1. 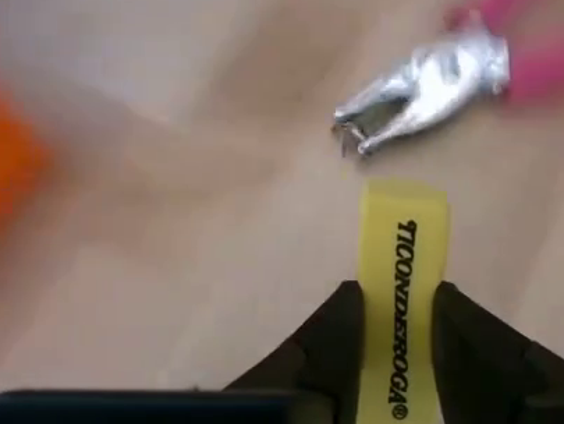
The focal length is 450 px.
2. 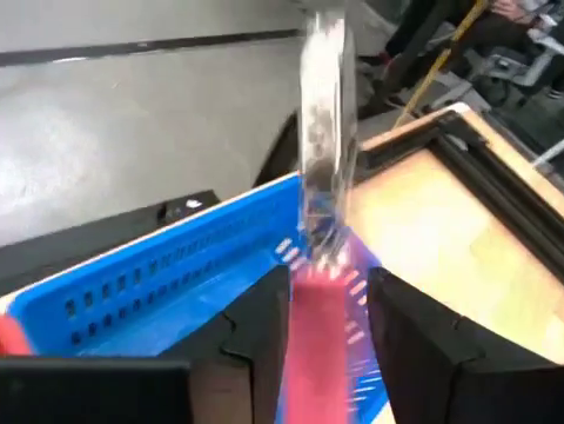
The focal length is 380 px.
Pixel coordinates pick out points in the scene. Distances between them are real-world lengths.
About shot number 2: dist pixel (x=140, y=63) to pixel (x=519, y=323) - 163.0 cm
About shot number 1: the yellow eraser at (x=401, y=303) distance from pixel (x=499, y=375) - 3.5 cm
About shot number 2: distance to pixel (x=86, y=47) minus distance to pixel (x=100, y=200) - 36.1 cm
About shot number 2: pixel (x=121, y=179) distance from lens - 120.3 cm
